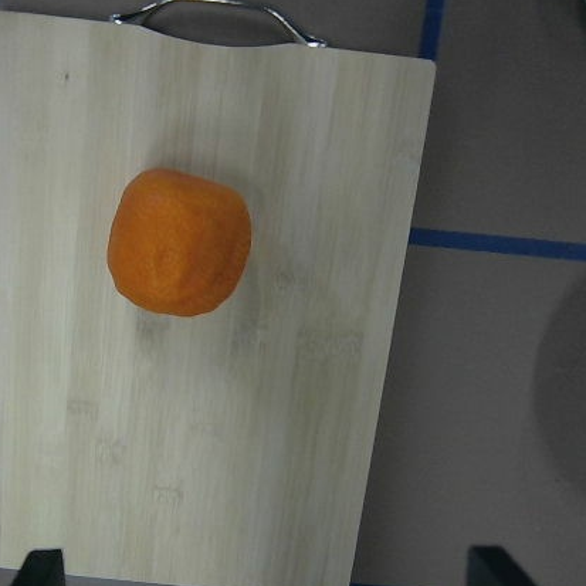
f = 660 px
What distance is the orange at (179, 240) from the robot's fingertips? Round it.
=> About 18 cm
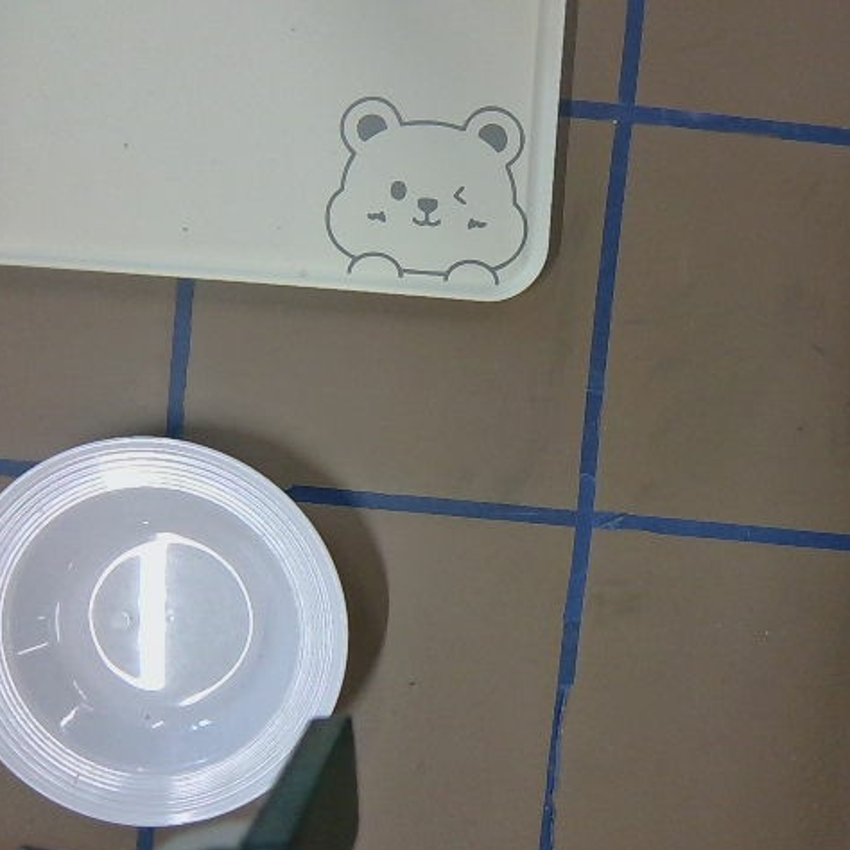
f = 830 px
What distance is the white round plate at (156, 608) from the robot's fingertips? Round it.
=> About 42 cm
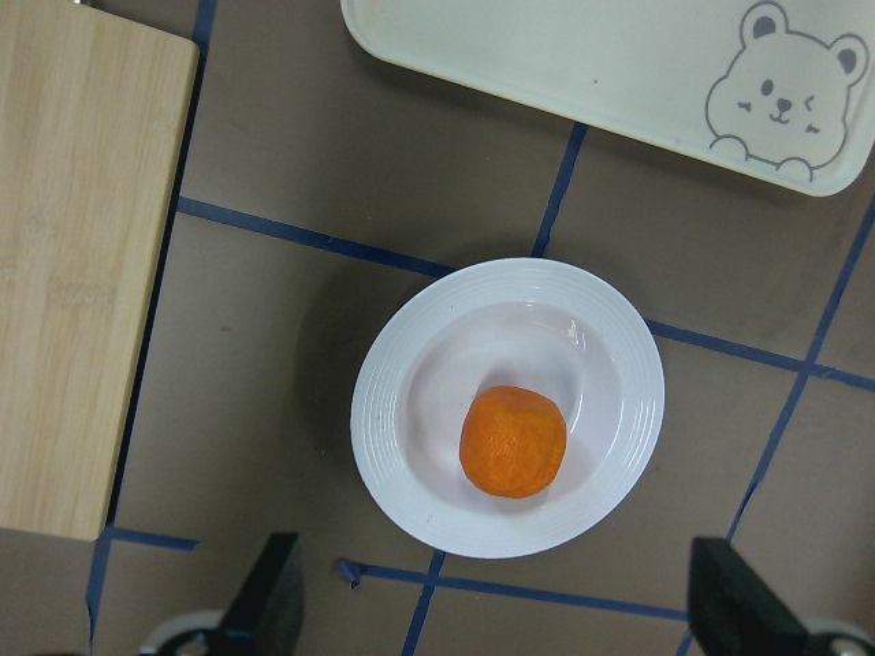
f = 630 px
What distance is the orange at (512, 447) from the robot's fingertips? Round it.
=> About 25 cm
